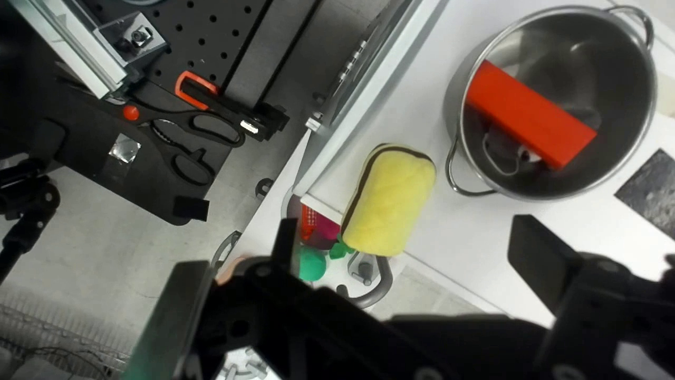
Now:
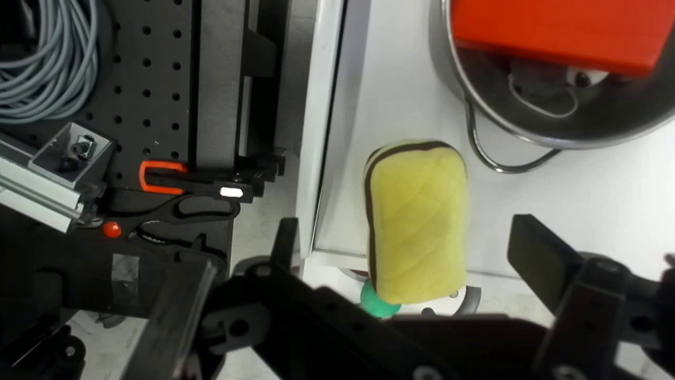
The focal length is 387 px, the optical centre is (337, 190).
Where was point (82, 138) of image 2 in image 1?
[143, 29]
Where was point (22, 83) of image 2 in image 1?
out of view
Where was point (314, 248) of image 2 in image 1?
[307, 192]
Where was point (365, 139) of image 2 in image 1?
[377, 133]
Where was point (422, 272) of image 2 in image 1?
[381, 233]
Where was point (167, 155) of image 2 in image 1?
[206, 75]
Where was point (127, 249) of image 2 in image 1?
[134, 134]
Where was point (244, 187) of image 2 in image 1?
[261, 127]
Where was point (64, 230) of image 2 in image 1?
[99, 97]
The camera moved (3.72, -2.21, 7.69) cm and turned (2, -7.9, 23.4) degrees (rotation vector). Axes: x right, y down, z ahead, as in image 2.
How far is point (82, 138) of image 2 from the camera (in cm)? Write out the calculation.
Same point in image 1: (143, 29)
Lens distortion: small
Corrected for the turn = (143, 29) rotated by (-2, 7.9, -23.4) degrees = (165, 127)
Parallax in x = 165 - 82 = 83 px
Pixels from centre = 165 - 337 = -172 px
Depth = (focal length × move right - pixels from centre × move ahead) / parallax = (387 × 3.72 - (-172) × 7.69) / 83 = (1439.64 - (-1322.68)) / 83 = 2762.32 / 83 = 33.3 cm
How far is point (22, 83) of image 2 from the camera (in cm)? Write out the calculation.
Same point in image 1: out of view, so can't triangulate
Depth by eye ≈ 31.2 cm
